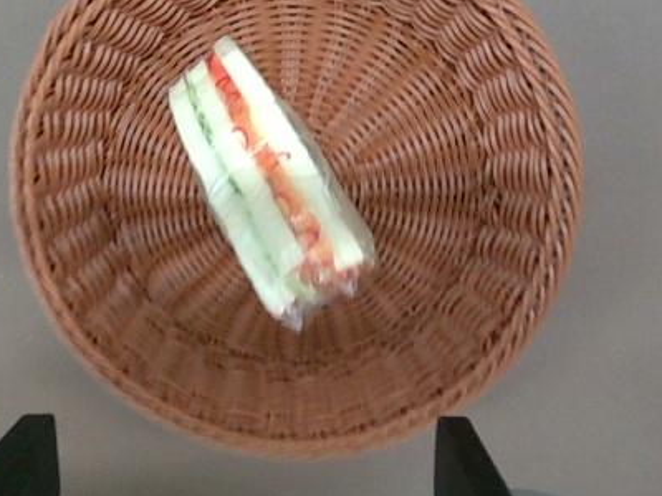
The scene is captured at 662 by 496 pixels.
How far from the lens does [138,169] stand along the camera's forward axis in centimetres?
36.0

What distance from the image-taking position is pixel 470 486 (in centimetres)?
11.9

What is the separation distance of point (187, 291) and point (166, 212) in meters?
0.05

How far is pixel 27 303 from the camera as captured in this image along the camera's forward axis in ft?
1.28

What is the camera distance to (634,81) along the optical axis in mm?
367

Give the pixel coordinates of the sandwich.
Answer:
(263, 204)

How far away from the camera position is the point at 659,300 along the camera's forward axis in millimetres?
403

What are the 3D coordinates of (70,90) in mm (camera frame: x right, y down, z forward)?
(-134, -81, 319)

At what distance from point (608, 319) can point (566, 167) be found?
13.0cm

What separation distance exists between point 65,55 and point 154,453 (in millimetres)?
259

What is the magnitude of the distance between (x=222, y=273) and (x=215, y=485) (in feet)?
0.50

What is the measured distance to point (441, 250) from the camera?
37.6 centimetres

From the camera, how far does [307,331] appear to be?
1.282ft

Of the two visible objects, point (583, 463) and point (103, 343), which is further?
point (583, 463)

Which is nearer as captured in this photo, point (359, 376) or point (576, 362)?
point (359, 376)

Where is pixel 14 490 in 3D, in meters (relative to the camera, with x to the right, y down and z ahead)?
(-0.062, 0.048, 0.124)

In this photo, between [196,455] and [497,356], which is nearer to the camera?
[497,356]

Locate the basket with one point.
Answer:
(479,310)

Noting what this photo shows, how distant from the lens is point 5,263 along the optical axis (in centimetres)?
38.4
